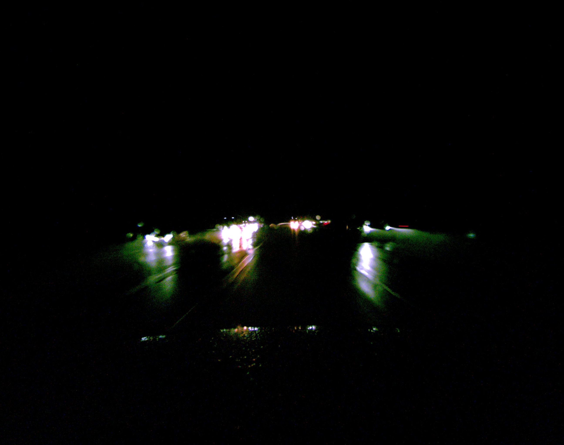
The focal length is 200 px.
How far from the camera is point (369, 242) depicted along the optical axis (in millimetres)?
14987

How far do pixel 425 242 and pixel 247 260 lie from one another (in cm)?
1301

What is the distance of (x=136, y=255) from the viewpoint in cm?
1217

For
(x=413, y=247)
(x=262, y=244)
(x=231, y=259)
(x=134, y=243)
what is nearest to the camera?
(x=231, y=259)

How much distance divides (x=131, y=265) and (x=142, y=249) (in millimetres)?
7570

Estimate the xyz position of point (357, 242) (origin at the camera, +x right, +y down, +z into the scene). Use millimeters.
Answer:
(5611, 1371, 14959)

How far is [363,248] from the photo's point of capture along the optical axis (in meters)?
11.9

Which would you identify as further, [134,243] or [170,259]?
[134,243]

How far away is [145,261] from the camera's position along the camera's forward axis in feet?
31.7

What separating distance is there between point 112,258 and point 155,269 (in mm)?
6223

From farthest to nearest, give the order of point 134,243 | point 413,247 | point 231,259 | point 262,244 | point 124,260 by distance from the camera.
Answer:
point 134,243, point 262,244, point 413,247, point 124,260, point 231,259

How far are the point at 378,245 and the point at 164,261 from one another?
12.4 metres

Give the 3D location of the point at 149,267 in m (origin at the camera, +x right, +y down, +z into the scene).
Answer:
(-5.39, 1.74, 7.97)

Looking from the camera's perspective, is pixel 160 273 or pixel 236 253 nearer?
pixel 160 273

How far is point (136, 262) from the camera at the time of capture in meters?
9.52

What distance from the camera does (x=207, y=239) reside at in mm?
22273

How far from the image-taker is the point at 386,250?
1074 centimetres

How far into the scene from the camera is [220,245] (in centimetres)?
1526

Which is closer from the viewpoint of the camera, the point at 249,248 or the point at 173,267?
the point at 173,267

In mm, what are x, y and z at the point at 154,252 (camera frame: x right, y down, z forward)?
(-8449, 1809, 13037)

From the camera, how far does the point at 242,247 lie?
44.4 ft

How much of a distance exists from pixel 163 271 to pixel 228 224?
39461mm

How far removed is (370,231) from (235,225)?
3401cm
